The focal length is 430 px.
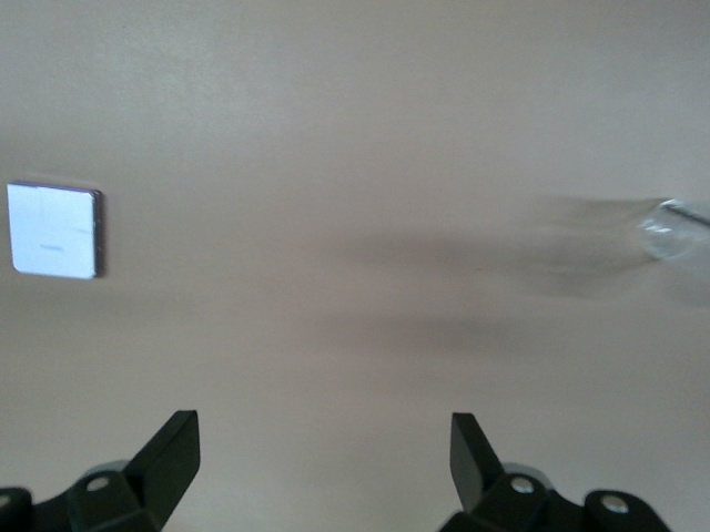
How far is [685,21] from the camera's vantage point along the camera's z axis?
0.380 m

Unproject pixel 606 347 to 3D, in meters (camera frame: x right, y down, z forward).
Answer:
(0.272, 0.087, 0.467)

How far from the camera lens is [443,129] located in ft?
1.307

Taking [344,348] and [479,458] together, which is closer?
[479,458]

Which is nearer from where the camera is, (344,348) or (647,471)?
(344,348)

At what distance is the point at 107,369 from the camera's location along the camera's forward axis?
1.491ft

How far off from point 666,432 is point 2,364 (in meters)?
0.745

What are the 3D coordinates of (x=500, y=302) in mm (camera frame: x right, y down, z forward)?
(149, 36, 447)

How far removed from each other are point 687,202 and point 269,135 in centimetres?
41.6

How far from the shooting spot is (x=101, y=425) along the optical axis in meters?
0.473

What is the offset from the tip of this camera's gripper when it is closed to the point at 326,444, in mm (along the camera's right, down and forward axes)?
(-25, 143, 326)

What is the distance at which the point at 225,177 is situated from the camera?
1.328 feet

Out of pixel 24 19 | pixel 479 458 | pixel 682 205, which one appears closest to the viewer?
pixel 479 458

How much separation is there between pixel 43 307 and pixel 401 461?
0.420 meters

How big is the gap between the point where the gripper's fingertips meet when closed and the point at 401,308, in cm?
28.8

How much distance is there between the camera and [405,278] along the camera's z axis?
0.437 m

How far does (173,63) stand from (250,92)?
70mm

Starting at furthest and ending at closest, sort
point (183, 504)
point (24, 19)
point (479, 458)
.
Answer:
1. point (183, 504)
2. point (24, 19)
3. point (479, 458)

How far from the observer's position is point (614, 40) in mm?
382

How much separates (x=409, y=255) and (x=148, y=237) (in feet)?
0.847

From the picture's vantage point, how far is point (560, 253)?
0.435 metres

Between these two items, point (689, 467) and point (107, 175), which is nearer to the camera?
point (107, 175)

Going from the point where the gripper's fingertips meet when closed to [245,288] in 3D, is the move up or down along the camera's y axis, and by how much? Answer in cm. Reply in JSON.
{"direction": "up", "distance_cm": 3.8}

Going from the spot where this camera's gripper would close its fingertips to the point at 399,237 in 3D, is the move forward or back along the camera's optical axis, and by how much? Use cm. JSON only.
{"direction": "forward", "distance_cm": 26.1}

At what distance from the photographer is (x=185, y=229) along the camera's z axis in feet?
1.368

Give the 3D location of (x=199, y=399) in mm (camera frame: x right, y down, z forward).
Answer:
(-174, 144, 468)

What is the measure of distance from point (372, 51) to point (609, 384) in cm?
43.4
